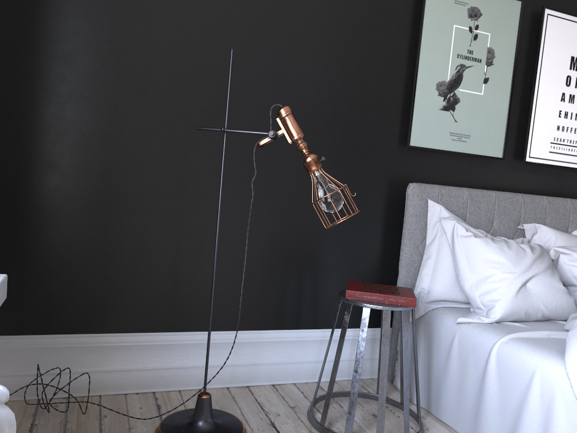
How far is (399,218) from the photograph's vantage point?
3.27 metres

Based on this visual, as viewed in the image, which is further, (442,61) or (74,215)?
(442,61)

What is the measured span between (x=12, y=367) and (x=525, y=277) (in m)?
2.73

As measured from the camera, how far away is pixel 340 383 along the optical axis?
10.4 feet

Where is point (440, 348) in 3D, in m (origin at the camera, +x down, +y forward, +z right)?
(0.68, 2.77, 0.84)

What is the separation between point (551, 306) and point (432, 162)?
3.78 feet

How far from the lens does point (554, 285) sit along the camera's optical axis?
276 cm

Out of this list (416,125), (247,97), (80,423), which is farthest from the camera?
(416,125)

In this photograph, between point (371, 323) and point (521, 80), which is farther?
point (521, 80)

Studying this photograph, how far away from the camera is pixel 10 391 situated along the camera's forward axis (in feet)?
8.28

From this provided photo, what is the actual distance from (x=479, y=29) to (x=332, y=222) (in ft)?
5.28

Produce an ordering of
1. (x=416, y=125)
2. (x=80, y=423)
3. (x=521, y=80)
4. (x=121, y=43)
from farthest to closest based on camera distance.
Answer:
(x=521, y=80) → (x=416, y=125) → (x=121, y=43) → (x=80, y=423)

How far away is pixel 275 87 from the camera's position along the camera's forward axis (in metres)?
2.88

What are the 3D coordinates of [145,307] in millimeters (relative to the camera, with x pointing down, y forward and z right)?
(447, 2756, -791)

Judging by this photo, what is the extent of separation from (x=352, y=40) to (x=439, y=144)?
0.87m

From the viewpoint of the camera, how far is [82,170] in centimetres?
257

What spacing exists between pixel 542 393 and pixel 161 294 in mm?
1937

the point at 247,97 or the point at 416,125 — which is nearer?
the point at 247,97

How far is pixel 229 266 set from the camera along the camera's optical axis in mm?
2900

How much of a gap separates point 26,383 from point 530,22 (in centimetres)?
386

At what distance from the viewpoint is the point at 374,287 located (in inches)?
104

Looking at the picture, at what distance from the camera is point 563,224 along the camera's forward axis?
11.7ft

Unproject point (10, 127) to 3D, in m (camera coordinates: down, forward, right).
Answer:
(-0.48, 2.43, -1.35)
